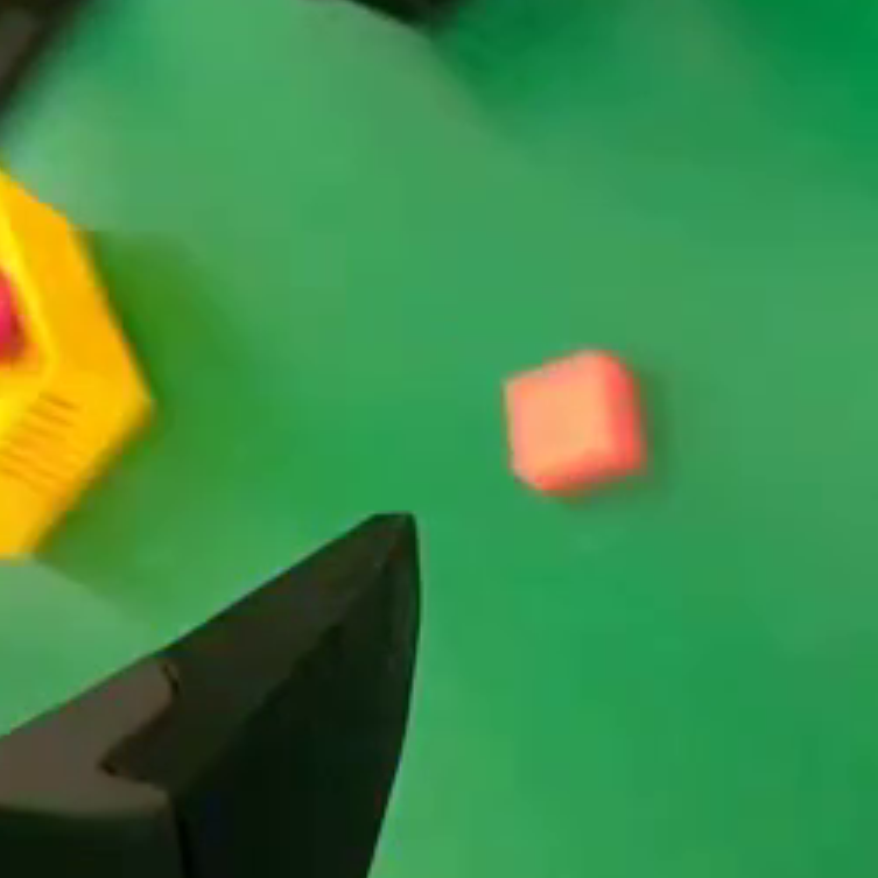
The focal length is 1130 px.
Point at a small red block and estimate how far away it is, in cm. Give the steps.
Position in the image: (575, 404)
Edges: (553, 360), (591, 484)
Apparent span = √((591 - 553)² + (484 - 360)²) = 130 px
Real span ≈ 3.5 cm
Depth = focal length · real span / apparent span = 1130 · 3.5 / 130 = 30.4 cm
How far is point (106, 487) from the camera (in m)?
0.430
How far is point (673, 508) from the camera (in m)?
0.293
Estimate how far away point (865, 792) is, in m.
0.245
